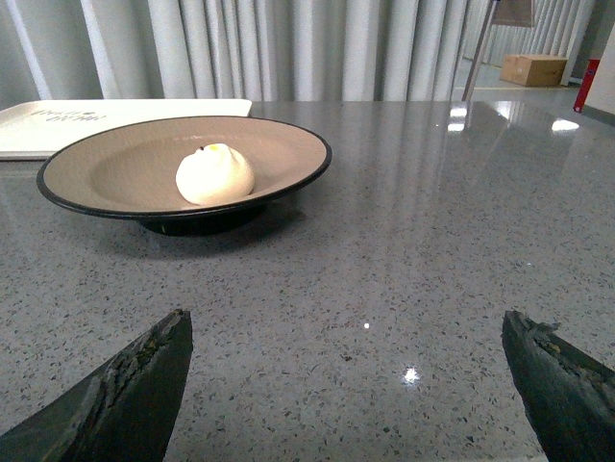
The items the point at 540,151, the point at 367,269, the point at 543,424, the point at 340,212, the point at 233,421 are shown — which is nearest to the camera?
the point at 543,424

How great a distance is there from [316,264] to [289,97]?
0.558m

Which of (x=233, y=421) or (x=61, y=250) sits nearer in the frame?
(x=233, y=421)

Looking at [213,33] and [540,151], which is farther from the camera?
[213,33]

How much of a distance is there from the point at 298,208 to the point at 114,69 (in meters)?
0.553

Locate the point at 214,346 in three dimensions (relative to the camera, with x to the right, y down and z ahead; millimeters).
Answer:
(-47, 57, 195)

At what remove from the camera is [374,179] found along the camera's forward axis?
1.291ft

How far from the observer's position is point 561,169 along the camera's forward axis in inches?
16.50

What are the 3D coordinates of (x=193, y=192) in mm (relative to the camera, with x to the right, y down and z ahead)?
(-87, -33, 293)

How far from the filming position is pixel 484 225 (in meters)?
0.308

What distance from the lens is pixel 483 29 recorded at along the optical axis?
2.660ft

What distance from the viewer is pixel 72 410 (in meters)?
0.065

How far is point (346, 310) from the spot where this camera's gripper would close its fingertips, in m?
0.122

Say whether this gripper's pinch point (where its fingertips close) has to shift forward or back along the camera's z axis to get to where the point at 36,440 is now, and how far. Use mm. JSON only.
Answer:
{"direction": "back", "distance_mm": 41}

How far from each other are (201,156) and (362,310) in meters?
0.166

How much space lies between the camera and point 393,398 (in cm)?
16.9

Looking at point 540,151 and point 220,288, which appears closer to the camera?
point 220,288

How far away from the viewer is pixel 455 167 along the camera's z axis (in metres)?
0.425

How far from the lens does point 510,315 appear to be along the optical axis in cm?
9.7

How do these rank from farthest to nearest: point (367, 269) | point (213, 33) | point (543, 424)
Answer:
point (213, 33)
point (367, 269)
point (543, 424)

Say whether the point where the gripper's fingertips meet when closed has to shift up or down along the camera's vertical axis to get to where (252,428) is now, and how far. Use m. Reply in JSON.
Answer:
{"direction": "down", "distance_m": 0.057}

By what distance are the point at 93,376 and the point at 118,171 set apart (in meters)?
0.301

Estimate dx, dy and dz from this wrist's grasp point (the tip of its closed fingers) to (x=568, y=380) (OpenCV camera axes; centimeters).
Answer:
(4.4, 0.6, -2.5)

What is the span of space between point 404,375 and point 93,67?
78.3 cm

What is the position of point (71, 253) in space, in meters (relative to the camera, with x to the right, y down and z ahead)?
(-0.169, 0.013, 0.271)

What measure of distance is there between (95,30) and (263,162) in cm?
50.6

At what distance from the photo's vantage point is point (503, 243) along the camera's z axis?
0.936 ft
